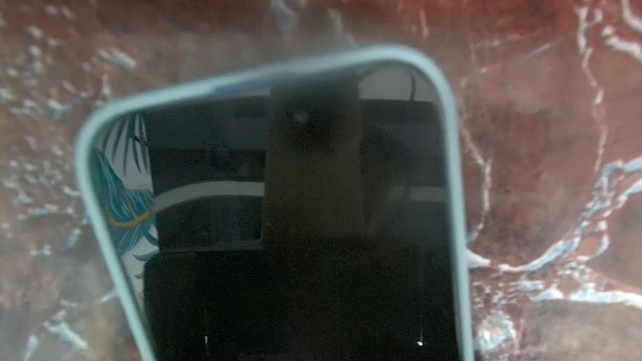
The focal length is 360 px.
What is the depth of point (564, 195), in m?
0.090
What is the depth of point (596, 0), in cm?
7.8
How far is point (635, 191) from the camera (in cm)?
9.1
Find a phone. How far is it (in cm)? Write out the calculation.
Position in the image: (271, 184)
Opposite edges: (127, 317), (468, 295)
Apparent span = sqrt((468 - 127)^2 + (317 - 295)^2) = 342 px
Actual span ≈ 8.6 cm
Depth = focal length * actual span / apparent span = 360 * 8.6 / 342 = 9.1 cm
